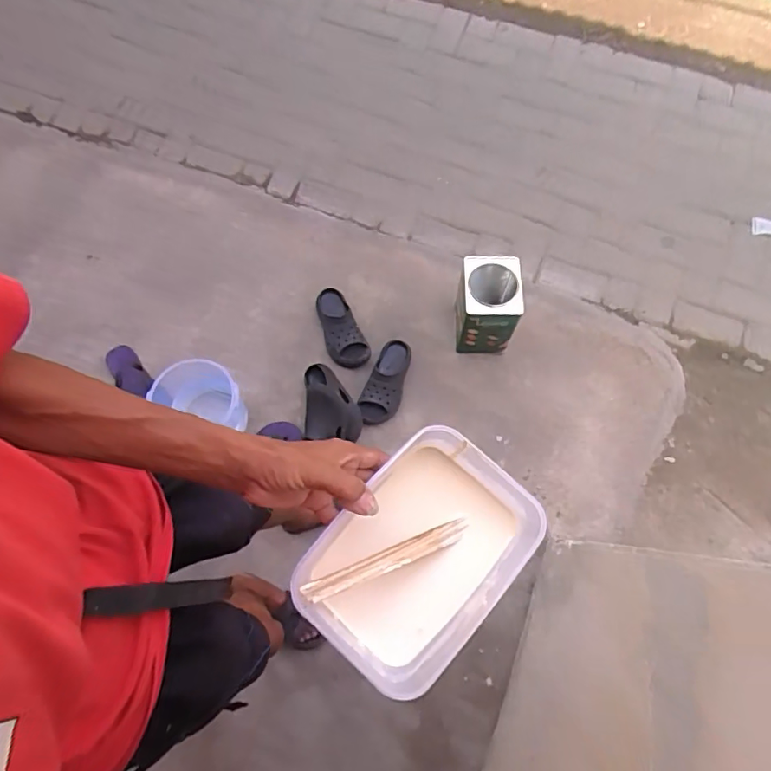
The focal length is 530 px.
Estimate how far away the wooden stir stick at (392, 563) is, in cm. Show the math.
Endpoints: (303, 597), (466, 526)
Physical size: about 15.3 cm
Size in the image = sqrt((466 - 303)^2 + (597 - 526)^2) = 178 px
Depth = focal length * physical size / size in the image = 530 * 15.3 / 178 = 45.6 cm
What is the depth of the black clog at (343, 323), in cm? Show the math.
Endpoints: (320, 292), (359, 367)
Physical size: about 23.8 cm
Size in the image = sqrt((359 - 320)^2 + (367 - 292)^2) = 85 px
Depth = focal length * physical size / size in the image = 530 * 23.8 / 85 = 148.4 cm
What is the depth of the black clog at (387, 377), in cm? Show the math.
Endpoints: (406, 344), (367, 425)
Physical size: about 24.7 cm
Size in the image = sqrt((406 - 367)^2 + (425 - 344)^2) = 90 px
Depth = focal length * physical size / size in the image = 530 * 24.7 / 90 = 145.5 cm
